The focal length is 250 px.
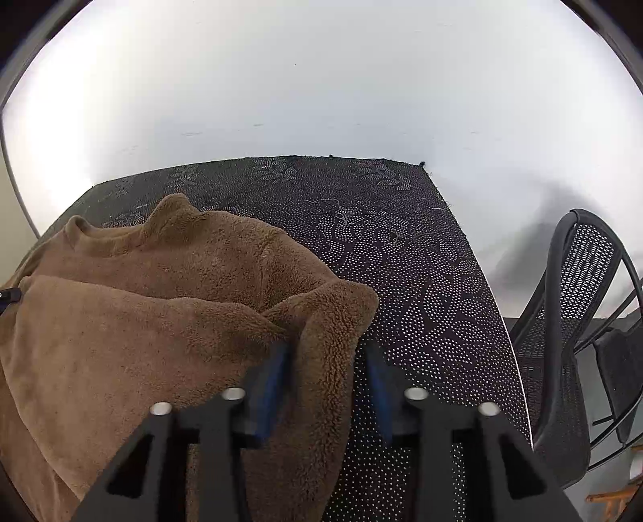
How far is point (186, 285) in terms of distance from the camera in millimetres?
157

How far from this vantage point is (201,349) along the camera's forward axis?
0.386 ft

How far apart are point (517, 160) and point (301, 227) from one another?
440 millimetres

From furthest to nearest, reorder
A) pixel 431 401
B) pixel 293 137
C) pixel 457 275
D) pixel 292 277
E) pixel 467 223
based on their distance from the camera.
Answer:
pixel 467 223 → pixel 293 137 → pixel 457 275 → pixel 292 277 → pixel 431 401

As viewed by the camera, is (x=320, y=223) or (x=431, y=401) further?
(x=320, y=223)

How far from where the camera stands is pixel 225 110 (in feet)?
1.041

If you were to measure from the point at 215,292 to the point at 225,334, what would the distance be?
0.141 feet

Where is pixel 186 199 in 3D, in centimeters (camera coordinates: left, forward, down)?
(13.4, 20.5, -8.0)

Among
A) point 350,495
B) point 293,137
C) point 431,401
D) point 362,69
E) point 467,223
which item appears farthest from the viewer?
point 467,223

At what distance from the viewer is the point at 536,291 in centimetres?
38.5

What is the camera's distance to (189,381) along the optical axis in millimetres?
107

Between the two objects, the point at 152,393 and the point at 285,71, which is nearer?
the point at 152,393

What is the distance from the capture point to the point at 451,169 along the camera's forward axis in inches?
14.65

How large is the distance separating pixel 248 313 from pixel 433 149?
39.9cm

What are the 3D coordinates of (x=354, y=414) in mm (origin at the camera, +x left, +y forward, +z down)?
(-16, 123, 73)

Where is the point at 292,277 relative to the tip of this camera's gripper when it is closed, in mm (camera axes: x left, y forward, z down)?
(20, 21, -39)

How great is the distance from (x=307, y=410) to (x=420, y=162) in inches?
16.49

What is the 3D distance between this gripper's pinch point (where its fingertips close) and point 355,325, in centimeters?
2.5

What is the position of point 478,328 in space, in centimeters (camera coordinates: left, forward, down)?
(-11.6, 16.1, 3.5)

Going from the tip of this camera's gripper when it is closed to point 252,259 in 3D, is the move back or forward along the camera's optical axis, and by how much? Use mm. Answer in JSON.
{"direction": "forward", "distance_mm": 35}

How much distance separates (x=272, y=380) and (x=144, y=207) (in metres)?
0.340

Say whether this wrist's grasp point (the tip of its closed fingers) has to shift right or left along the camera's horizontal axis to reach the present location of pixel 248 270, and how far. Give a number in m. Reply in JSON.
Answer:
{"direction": "left", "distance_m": 0.053}

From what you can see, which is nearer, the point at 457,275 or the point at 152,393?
the point at 152,393

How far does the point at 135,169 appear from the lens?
384mm

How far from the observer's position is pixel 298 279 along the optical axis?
0.150 m

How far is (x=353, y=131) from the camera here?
346 millimetres

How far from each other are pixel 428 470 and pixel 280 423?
0.068 meters
